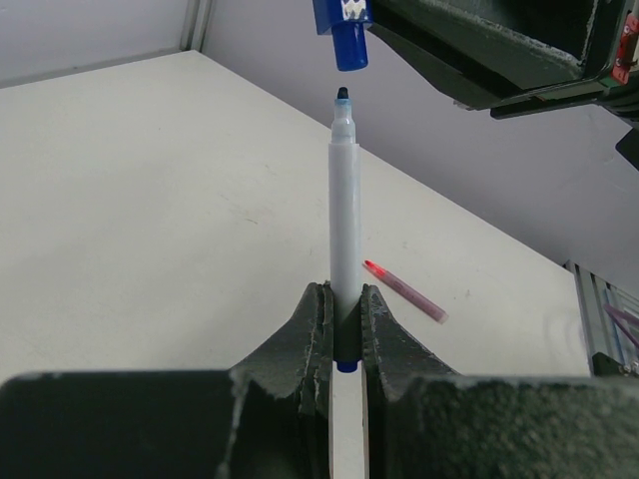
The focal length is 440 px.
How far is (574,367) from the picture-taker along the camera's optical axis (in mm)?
469

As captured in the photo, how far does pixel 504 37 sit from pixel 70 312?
1.021ft

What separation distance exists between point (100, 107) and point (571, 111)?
0.607 metres

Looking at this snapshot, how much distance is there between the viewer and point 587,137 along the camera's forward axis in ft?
1.946

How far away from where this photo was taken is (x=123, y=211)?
397 millimetres

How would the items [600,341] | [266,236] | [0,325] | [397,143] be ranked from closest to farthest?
[0,325]
[266,236]
[600,341]
[397,143]

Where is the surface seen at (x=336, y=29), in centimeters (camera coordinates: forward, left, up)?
(12.5, -0.5, 6.1)

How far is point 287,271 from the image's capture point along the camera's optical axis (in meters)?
0.416

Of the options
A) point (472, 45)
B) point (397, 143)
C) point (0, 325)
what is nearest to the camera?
point (472, 45)

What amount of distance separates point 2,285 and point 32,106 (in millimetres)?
239

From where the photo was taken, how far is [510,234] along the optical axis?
0.695 m

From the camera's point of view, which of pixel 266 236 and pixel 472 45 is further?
pixel 266 236

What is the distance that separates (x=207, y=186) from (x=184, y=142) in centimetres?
8.1

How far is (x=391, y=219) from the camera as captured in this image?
0.557 m

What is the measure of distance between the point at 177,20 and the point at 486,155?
516 mm

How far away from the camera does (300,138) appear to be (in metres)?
0.626

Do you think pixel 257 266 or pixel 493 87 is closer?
pixel 493 87

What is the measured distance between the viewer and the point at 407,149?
0.693 meters

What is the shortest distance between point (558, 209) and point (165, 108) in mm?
585

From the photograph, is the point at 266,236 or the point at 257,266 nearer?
the point at 257,266

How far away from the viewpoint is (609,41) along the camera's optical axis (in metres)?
0.123

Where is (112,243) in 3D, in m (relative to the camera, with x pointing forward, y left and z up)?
(0.366, 0.168, -0.004)

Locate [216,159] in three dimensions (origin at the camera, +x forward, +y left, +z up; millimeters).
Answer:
(512, 118, 93)
